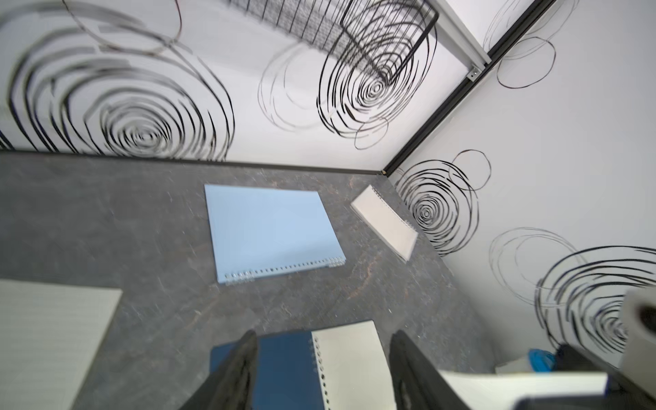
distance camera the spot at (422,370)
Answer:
approximately 2.8 inches
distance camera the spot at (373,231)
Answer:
approximately 24.8 inches
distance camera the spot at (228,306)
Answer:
approximately 13.4 inches
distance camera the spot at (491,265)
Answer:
approximately 27.1 inches
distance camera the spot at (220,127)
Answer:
approximately 18.5 inches
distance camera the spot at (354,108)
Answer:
approximately 23.6 inches
